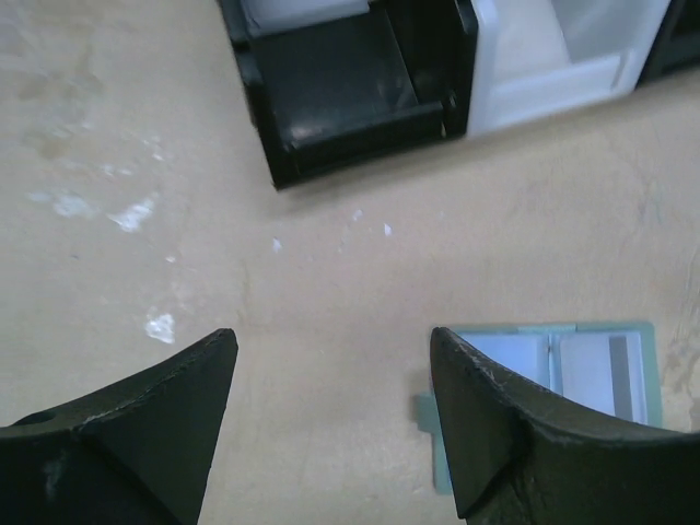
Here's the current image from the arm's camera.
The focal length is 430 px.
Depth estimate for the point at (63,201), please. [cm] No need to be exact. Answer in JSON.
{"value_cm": 25}

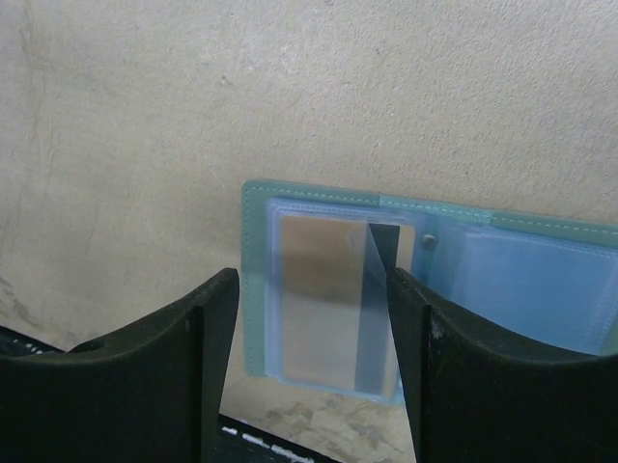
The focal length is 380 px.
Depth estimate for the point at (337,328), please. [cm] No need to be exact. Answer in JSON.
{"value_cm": 18}

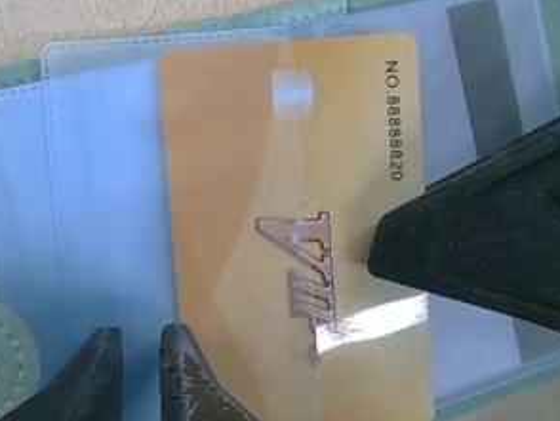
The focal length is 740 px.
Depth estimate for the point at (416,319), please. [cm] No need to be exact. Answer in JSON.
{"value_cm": 17}

